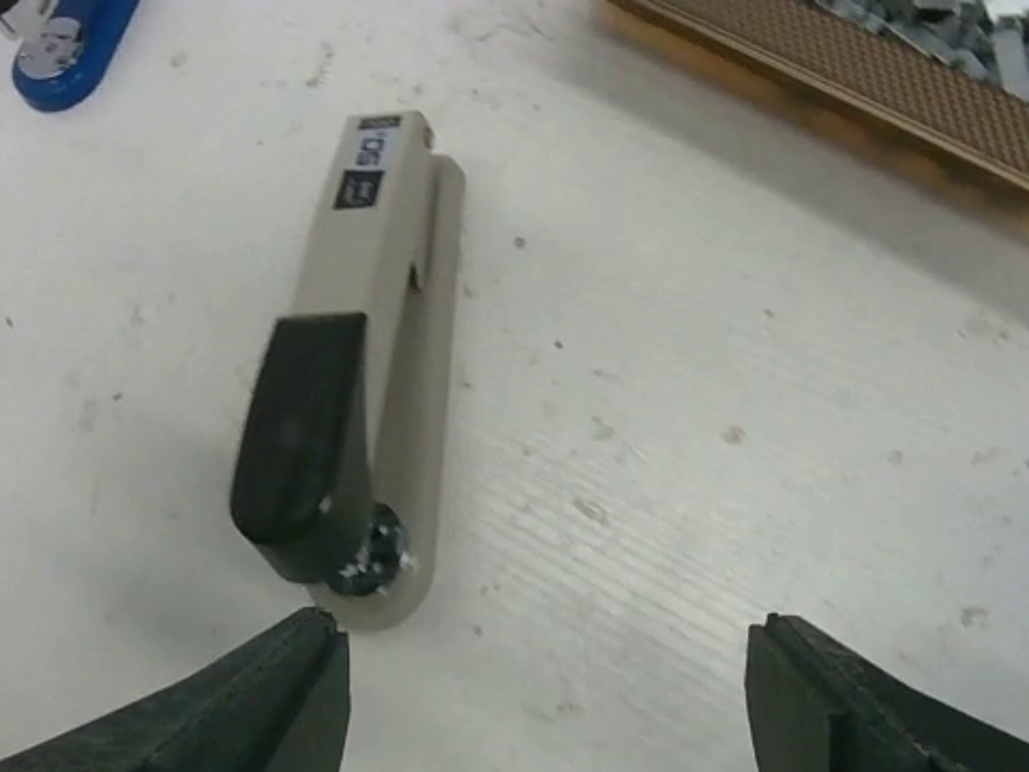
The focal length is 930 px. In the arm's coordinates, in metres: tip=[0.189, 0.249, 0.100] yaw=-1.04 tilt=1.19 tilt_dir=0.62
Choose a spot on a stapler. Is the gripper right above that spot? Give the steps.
Stapler: pixel (350, 365)
Where the gripper would land: (637, 698)
Offset right in the image ≈ -0.062 m
Offset up in the image ≈ 0.077 m
Image right, in the arm's axes = (cos(yaw), sin(yaw)) = (cos(-1.04), sin(-1.04)) = (0.506, -0.862)
Image up, in the arm's axes = (-sin(yaw), cos(yaw)) = (0.862, 0.506)
Move = offset right × image right + offset up × image up = -0.062 × (0.506, -0.862) + 0.077 × (0.862, 0.506) = (0.035, 0.092) m
New position = tip + move = (0.189, 0.249) + (0.035, 0.092) = (0.224, 0.341) m
Length of the move = √(0.035² + 0.092²) = 0.098 m
Lined up (within 0.02 m)? 0.098 ≥ 0.02, so no
